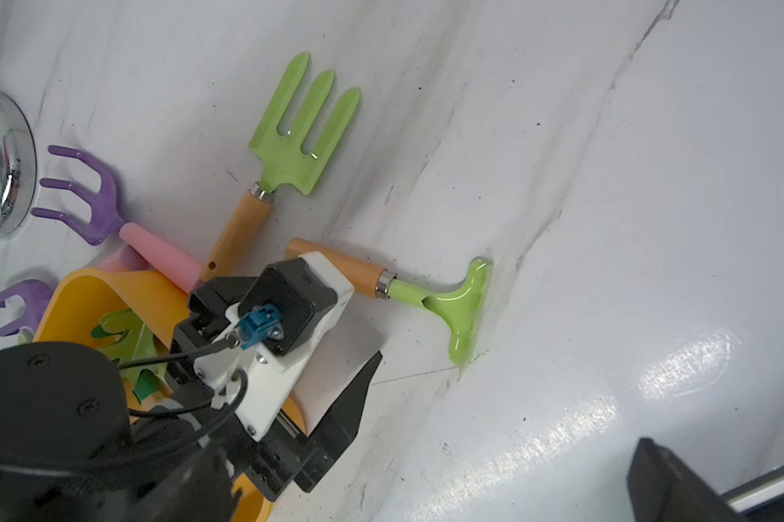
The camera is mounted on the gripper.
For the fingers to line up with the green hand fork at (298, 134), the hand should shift 11.4 cm left.
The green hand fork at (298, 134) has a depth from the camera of 35.3 cm.
